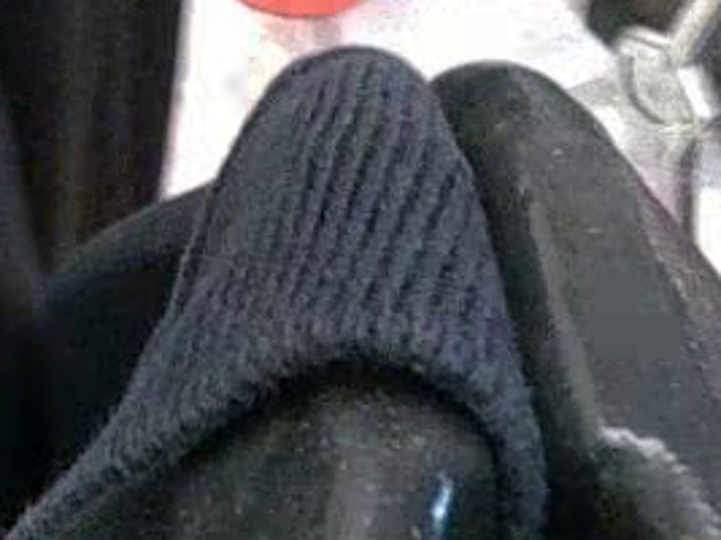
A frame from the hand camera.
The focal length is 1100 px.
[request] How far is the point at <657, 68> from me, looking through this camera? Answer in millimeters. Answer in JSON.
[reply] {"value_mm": 656}
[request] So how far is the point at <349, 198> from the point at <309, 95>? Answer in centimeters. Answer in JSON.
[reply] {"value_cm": 1.3}
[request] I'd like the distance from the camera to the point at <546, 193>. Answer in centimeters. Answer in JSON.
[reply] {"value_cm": 7.3}
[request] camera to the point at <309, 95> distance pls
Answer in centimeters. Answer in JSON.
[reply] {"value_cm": 7.7}
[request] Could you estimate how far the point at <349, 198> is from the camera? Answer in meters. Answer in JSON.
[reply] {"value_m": 0.066}
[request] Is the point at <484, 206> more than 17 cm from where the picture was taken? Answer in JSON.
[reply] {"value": false}
